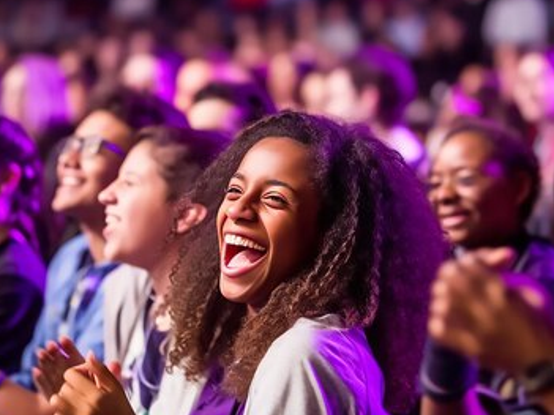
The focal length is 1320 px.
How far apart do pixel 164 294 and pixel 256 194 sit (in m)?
0.55

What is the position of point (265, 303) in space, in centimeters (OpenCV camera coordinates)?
(-2, 18, 244)

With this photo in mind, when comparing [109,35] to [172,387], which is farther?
[109,35]

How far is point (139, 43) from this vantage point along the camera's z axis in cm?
986

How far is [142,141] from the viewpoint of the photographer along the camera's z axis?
329 cm

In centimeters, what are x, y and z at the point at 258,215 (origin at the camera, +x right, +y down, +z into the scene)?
(-3, 1, 242)

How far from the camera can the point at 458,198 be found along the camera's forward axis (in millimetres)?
3584

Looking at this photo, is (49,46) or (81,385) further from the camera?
(49,46)

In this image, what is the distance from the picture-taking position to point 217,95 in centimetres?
460

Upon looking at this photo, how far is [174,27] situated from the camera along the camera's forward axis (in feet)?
40.1

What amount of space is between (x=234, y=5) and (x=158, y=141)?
1022 cm

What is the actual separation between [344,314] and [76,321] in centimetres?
130

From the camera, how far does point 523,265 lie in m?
3.43

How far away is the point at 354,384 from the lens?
2.23 m

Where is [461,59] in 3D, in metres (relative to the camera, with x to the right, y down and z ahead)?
(1.49, -1.19, 10.53)

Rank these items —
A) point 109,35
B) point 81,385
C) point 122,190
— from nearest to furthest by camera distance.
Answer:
point 81,385, point 122,190, point 109,35

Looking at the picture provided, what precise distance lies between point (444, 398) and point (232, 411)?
2.26 ft

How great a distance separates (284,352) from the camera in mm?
2224

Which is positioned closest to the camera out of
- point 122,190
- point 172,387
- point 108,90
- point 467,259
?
point 467,259

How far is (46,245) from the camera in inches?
162

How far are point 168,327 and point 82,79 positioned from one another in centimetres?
521

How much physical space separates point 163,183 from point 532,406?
1.42m

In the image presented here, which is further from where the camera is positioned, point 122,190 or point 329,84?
point 329,84
